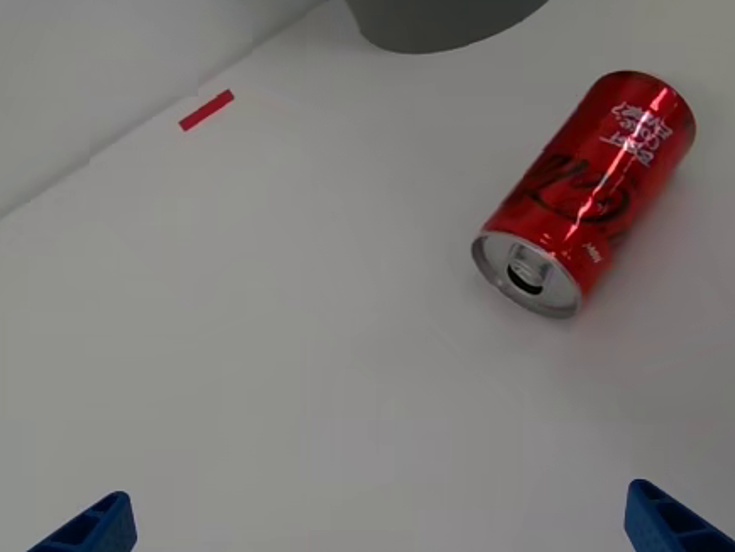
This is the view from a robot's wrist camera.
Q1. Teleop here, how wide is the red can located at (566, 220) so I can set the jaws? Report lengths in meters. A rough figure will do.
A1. 0.05 m

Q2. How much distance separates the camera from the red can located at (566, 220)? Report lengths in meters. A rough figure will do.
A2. 0.26 m

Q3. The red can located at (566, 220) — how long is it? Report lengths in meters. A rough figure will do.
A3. 0.11 m

